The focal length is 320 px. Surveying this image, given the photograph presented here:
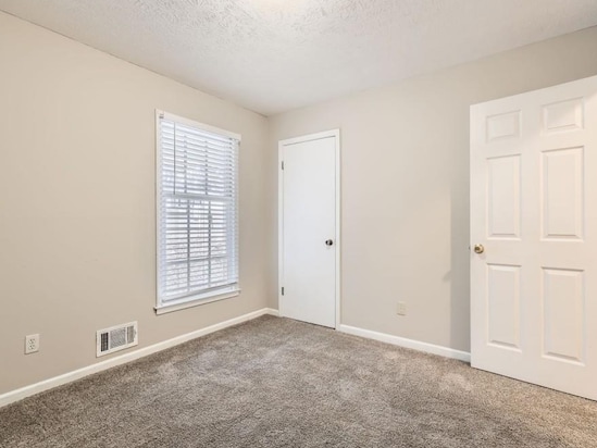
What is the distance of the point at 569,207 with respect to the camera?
81.7 inches

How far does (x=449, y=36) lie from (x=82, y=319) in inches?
132

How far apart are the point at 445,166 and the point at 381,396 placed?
1869 millimetres

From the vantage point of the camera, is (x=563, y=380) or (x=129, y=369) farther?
(x=129, y=369)

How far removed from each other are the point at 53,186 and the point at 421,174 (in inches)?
113

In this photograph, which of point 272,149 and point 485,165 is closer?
point 485,165

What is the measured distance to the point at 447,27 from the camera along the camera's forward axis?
7.04 feet

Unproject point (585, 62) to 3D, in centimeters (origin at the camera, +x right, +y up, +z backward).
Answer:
(196, 110, -215)

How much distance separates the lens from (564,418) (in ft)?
5.99

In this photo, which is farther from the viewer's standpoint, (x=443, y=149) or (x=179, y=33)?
(x=443, y=149)

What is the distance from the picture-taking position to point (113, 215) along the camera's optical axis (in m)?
2.58

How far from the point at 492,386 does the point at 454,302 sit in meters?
0.67

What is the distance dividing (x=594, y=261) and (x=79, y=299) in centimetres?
350

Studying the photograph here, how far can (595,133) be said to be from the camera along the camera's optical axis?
1.99 m

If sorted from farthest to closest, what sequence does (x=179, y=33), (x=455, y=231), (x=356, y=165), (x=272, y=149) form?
(x=272, y=149) > (x=356, y=165) > (x=455, y=231) > (x=179, y=33)

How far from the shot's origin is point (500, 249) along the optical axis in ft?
7.61

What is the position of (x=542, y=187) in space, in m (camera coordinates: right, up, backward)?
(1.67, 0.25, -2.16)

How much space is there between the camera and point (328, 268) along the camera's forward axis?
3.46m

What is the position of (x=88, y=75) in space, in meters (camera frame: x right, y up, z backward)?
(-1.56, 1.11, -2.42)

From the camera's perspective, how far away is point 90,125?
8.00 feet

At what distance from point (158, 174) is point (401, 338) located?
2651 mm

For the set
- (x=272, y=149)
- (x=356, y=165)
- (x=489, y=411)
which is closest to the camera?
(x=489, y=411)

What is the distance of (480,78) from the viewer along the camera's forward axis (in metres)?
2.55
